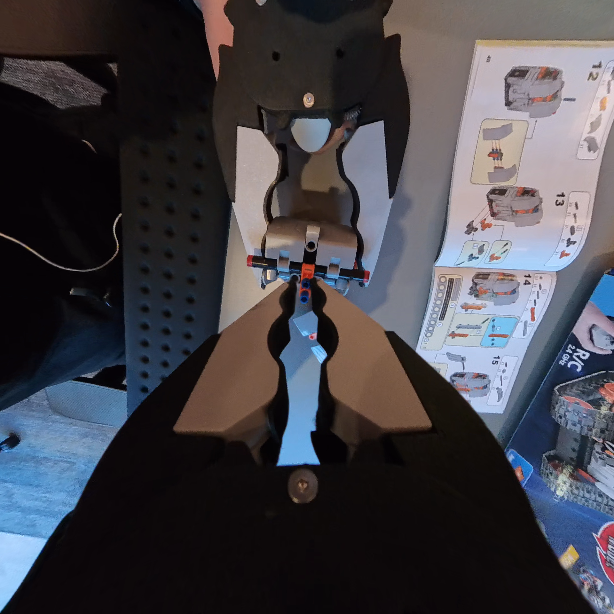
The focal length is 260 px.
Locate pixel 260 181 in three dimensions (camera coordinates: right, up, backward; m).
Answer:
(-0.027, 0.075, -0.153)

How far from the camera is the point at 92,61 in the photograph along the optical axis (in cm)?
29.9

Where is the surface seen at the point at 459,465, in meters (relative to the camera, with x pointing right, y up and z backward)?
(0.034, -0.035, -0.057)

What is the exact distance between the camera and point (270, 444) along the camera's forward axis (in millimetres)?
333

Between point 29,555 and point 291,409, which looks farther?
point 29,555

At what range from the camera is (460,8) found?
7.93 inches

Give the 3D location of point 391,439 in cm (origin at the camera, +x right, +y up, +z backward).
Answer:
(2.1, -3.2, -6.2)

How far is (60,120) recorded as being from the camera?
0.352 m

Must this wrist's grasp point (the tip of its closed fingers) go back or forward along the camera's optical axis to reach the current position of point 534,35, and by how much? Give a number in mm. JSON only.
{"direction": "forward", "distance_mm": 52}

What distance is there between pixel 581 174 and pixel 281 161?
0.901ft

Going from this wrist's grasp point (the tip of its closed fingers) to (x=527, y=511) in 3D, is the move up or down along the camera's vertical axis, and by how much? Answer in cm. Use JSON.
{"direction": "down", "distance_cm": 5.3}

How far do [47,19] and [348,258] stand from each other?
0.432 meters

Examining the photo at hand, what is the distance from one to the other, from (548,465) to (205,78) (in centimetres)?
49.8

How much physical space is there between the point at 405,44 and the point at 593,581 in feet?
1.691

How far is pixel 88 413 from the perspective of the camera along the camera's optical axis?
476 mm

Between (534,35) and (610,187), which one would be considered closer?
(534,35)

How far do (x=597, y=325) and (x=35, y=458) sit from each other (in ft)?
7.139

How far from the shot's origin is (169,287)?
266 mm

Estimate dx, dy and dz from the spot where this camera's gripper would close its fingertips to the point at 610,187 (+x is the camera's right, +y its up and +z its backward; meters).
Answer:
(0.283, 0.097, -0.086)

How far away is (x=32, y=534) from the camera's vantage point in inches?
61.69

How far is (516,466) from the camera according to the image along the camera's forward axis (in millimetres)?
307

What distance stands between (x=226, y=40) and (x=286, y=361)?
0.276 m

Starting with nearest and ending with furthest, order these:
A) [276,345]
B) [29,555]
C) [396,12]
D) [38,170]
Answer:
[276,345] → [396,12] → [38,170] → [29,555]

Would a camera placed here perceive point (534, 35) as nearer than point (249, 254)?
No

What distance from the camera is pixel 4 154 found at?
21.7cm

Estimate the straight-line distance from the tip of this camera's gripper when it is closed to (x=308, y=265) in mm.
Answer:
16

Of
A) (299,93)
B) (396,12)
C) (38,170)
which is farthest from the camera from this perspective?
(38,170)
